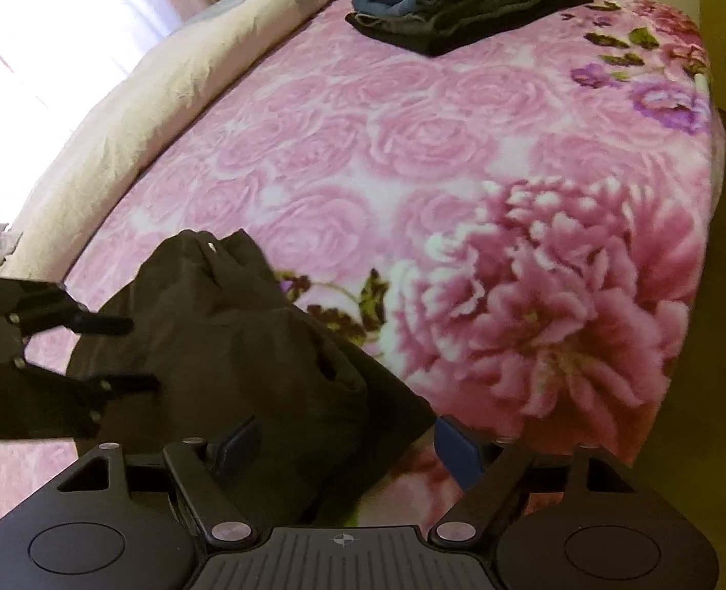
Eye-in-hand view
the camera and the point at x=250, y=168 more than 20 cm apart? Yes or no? Yes.
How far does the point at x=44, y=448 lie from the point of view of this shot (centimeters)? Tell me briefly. 31.4 cm from the camera.
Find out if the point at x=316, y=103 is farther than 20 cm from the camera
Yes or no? Yes.
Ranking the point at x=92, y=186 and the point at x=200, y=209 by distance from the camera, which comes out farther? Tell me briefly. I think the point at x=92, y=186.
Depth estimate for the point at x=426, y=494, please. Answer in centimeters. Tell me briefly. 17.5 cm.
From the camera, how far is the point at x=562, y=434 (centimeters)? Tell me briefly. Looks like 16.6 cm.
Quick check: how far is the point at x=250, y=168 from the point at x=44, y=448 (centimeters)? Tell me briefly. Straight line: 43.4 cm.
